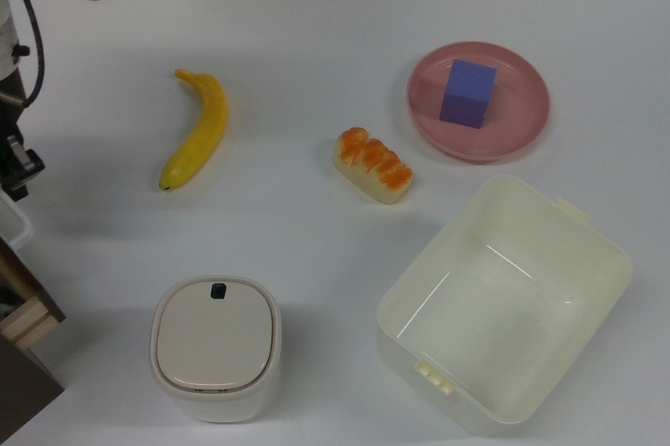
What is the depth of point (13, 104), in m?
0.66
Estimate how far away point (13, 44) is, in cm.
61.8
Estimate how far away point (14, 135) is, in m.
0.68
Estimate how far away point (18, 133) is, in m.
0.68
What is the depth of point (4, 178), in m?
0.74
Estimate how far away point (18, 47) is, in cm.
62.8
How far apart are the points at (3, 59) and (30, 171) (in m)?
0.12
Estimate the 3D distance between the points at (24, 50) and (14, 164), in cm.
12.0
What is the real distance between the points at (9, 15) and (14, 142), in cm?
12.7
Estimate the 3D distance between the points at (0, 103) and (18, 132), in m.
0.04
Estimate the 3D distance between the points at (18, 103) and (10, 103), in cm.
1.1
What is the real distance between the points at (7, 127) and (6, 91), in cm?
3.9
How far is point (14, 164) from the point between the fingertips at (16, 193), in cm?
9.6
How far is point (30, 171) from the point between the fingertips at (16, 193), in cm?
10.6
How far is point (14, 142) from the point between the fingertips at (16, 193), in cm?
11.4
